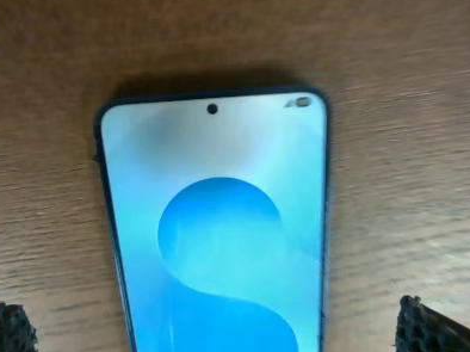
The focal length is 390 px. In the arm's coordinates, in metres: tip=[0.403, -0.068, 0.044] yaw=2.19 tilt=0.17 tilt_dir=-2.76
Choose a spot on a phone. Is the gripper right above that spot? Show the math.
Phone: at (211, 158)
Where the gripper would land: (209, 251)
Error right in the image ≈ 0.001 m
Error up in the image ≈ 0.034 m
Image right, in the arm's axes = (cos(yaw), sin(yaw)) = (cos(2.19), sin(2.19)) = (-0.580, 0.814)
Image up, in the arm's axes = (-sin(yaw), cos(yaw)) = (-0.814, -0.580)
Move = error right * image right + error up * image up = 0.001 * (-0.580, 0.814) + 0.034 * (-0.814, -0.580) = (-0.028, -0.019) m
Goal = tip + move = (0.403, -0.068) + (-0.028, -0.019) = (0.375, -0.087) m
Length of the move = sqrt((-0.028)^2 + (-0.019)^2) = 0.034 m
Lined up (within 0.02 m)? 0.034 >= 0.02, so no
